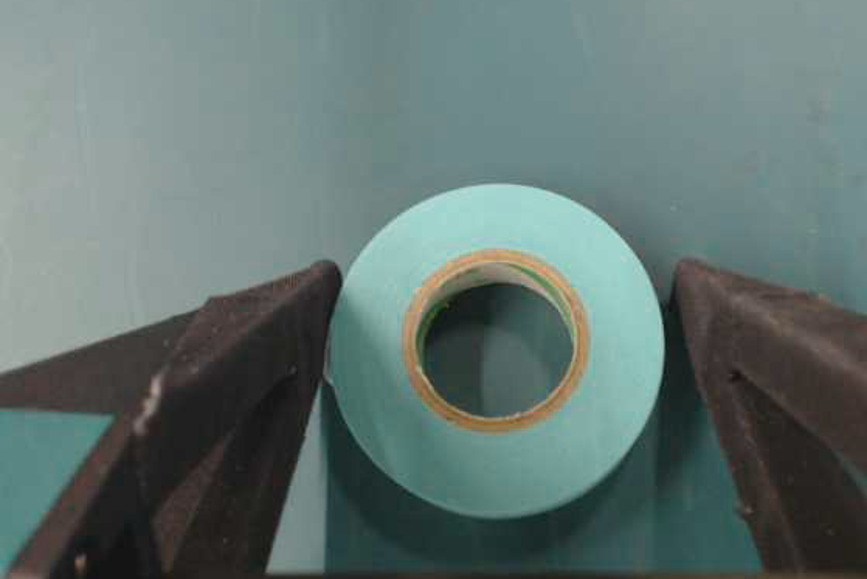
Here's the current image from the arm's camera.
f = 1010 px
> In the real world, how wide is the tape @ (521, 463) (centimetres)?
About 5.3 centimetres, judging by the image.
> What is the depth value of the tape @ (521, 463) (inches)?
6.1 inches from the camera.
